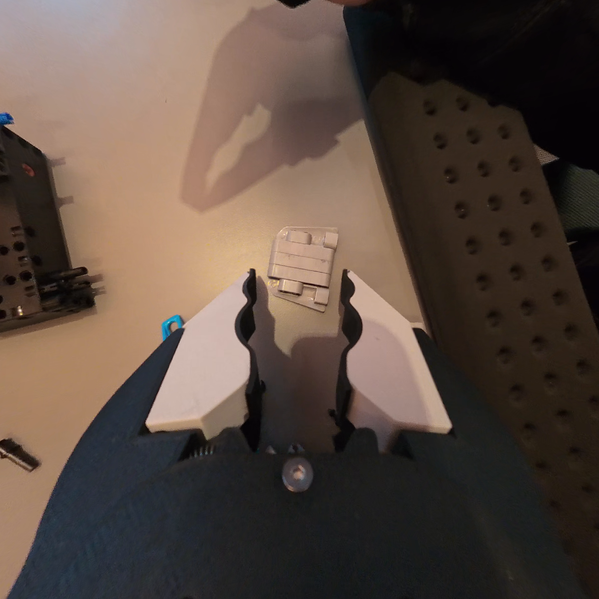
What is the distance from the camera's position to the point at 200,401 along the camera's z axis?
6.7cm

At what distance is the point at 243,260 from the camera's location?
0.533ft

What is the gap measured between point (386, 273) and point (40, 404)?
0.23 m

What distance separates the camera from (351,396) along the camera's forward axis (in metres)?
0.07

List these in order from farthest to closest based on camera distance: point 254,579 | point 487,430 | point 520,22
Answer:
point 520,22 → point 487,430 → point 254,579

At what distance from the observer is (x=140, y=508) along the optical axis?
1.77 inches

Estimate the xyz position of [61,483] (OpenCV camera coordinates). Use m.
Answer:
(-0.049, 0.037, 0.052)

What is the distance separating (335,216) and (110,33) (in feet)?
0.63

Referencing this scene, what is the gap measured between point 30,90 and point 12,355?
0.17m

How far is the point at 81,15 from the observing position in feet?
0.55

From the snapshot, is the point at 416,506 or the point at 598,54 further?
the point at 598,54

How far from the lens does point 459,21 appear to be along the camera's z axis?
126mm

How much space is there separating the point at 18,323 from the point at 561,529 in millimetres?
323

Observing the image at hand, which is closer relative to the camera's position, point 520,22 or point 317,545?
point 317,545

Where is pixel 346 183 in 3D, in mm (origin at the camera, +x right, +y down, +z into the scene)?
(32, -79, 170)

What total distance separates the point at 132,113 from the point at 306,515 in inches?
8.96

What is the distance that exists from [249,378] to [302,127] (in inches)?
6.73

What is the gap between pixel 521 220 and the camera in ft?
0.50

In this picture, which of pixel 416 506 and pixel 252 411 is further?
pixel 252 411

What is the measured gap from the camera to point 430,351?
0.269 feet

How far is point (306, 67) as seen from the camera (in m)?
0.17

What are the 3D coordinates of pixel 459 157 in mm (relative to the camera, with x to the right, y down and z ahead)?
(97, -86, 152)

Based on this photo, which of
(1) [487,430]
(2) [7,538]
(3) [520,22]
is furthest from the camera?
(2) [7,538]
